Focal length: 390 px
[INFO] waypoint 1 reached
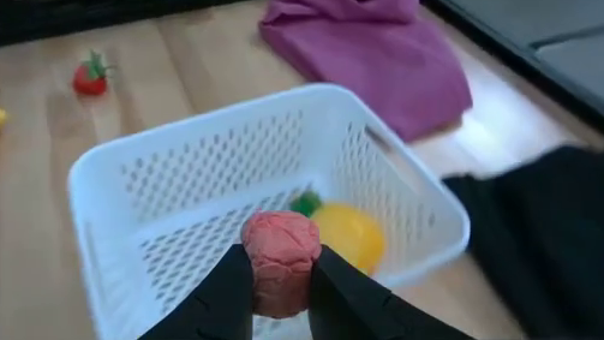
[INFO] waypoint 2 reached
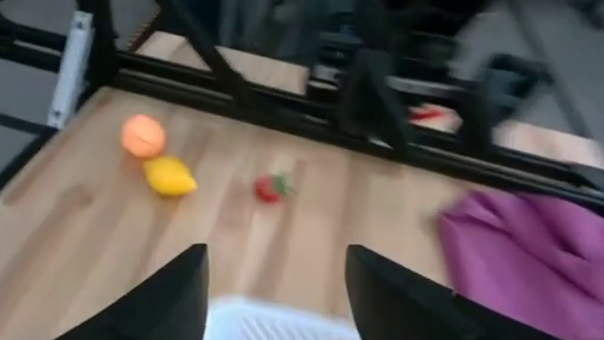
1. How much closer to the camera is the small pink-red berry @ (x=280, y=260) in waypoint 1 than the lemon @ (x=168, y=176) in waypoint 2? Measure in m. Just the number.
0.338
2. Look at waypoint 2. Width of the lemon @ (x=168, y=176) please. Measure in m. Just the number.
0.047
